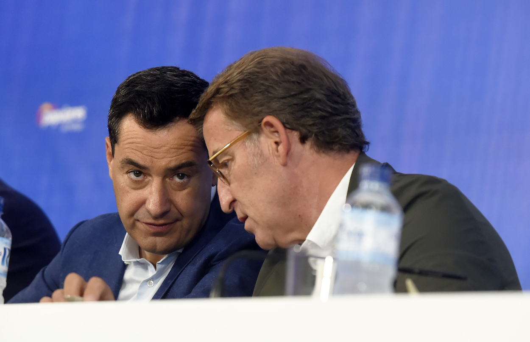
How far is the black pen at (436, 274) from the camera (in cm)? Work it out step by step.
Edges: (398, 268), (466, 278)
True size across the view ≈ 7.5 cm
Size in the image = √((466 − 398)² + (278 − 268)²) = 69 px
Focal length ≈ 2980 px
Depth = focal length × true size ÷ size in the image = 2980 × 7.5 ÷ 69 = 323.9 cm
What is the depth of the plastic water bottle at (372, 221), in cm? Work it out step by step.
Edges: (377, 165), (362, 293)
True size across the view ≈ 13.1 cm
Size in the image = √((377 − 362)² + (293 − 165)²) = 129 px
Depth = focal length × true size ÷ size in the image = 2980 × 13.1 ÷ 129 = 302.6 cm
